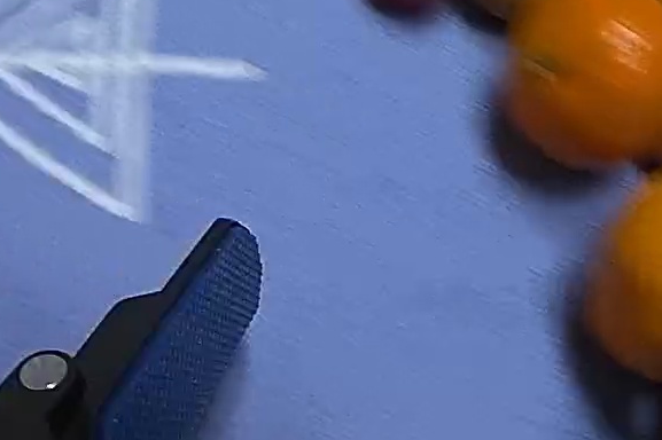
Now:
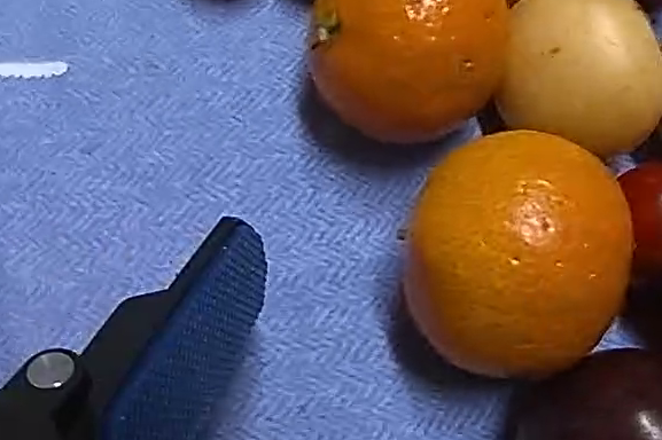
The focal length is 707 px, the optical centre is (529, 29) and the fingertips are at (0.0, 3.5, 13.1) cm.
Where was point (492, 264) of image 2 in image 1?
out of view
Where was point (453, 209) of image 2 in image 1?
[657, 235]
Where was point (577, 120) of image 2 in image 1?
out of view
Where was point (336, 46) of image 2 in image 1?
[553, 82]
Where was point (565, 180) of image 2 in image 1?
out of view
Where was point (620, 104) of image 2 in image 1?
out of view
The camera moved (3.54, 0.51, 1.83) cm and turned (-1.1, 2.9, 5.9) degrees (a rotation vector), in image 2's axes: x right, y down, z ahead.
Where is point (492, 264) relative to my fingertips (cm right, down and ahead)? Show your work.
In image 1: out of view, so can't triangulate
Estimated depth ≈ 11.0 cm
Right of the camera = (x - centre x) · depth / focal length = (492 - 529) · 11.0 / 707 = -0.6 cm
Down from the camera = (y - centre y) · depth / focal length = (264 - 29) · 11.0 / 707 = 3.7 cm
From the fingertips = (right, down, depth) - fingertips = (-0.6, 3.7, 11.0) - (0.0, 3.5, 13.1) = (-0.6, 0.2, -2.1) cm
Between the fingers? yes
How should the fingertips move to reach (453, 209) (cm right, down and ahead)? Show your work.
In image 1: (657, 235)
Lens distortion: small
With the camera's turn undone = (657, 235) rotated by (1.1, -2.9, -5.9) degrees = (639, 206)
Parallax in x = 639 - 453 = 186 px
Pixels from centre = 639 - 529 = 110 px
Depth = (focal length · move right - pixels from centre · move ahead) / parallax = (707 · 3.54 - 110 · 1.83) / 186 = (2502.78 - 201.3) / 186 = 2301.48 / 186 = 12.4 cm
Right of the camera = (x - centre x) · depth / focal length = (453 - 529) · 12.4 / 707 = -1.3 cm
Down from the camera = (y - centre y) · depth / focal length = (209 - 29) · 12.4 / 707 = 3.2 cm
From the fingertips = (right, down, depth) - fingertips = (-1.3, 3.2, 12.4) - (0.0, 3.5, 13.1) = (-1.3, -0.3, -0.7) cm
Between the fingers? yes
